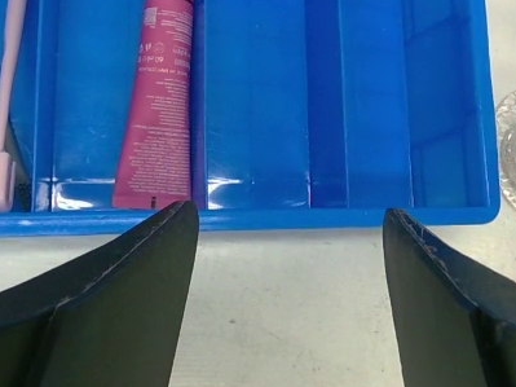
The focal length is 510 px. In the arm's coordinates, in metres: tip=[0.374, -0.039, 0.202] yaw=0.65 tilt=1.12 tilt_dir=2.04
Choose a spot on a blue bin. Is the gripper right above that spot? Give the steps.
Blue bin: pixel (470, 75)
Where the gripper would land: (218, 234)
Offset right in the picture ≈ 0.155 m
Offset up in the picture ≈ 0.105 m
Picture right, in the arm's axes = (cos(yaw), sin(yaw)) = (cos(0.65), sin(0.65)) = (0.796, 0.605)
Picture up, in the arm's axes = (-sin(yaw), cos(yaw)) = (-0.605, 0.796)
Move = offset right × picture right + offset up × picture up = 0.155 × (0.796, 0.605) + 0.105 × (-0.605, 0.796) = (0.060, 0.177) m
Target = tip + move = (0.374, -0.039) + (0.060, 0.177) = (0.434, 0.138) m
Distance to move = √(0.060² + 0.177²) = 0.187 m
Lined up (within 0.02 m)? 0.187 ≥ 0.02, so no
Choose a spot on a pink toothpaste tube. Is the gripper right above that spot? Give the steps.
Pink toothpaste tube: pixel (159, 89)
Where the gripper would land: (218, 234)
Offset right in the picture ≈ -0.029 m
Offset up in the picture ≈ 0.085 m
Picture right, in the arm's axes = (cos(yaw), sin(yaw)) = (cos(0.65), sin(0.65)) = (0.796, 0.605)
Picture up, in the arm's axes = (-sin(yaw), cos(yaw)) = (-0.605, 0.796)
Move = offset right × picture right + offset up × picture up = -0.029 × (0.796, 0.605) + 0.085 × (-0.605, 0.796) = (-0.075, 0.050) m
Target = tip + move = (0.374, -0.039) + (-0.075, 0.050) = (0.299, 0.011) m
Distance to move = √((-0.075)² + 0.050²) = 0.090 m
Lined up (within 0.02 m)? 0.090 ≥ 0.02, so no
